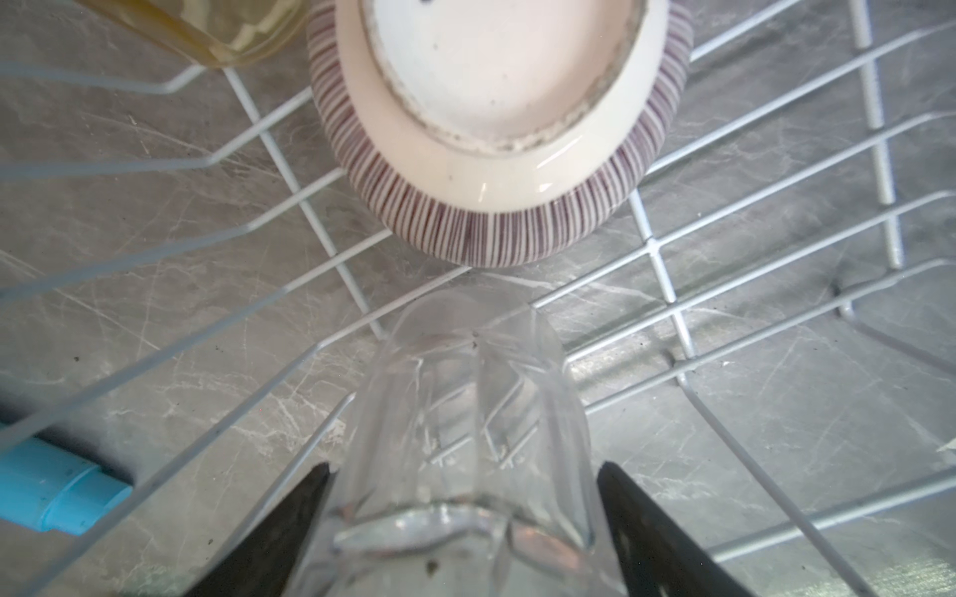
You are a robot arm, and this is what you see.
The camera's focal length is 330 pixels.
Which vertical rule-of-thirds line is the yellow tumbler located at (222, 31) farther from: left or right?
right
Should a rope on the yellow tumbler located at (222, 31) be pulled leftwards to centre it in the frame?
no
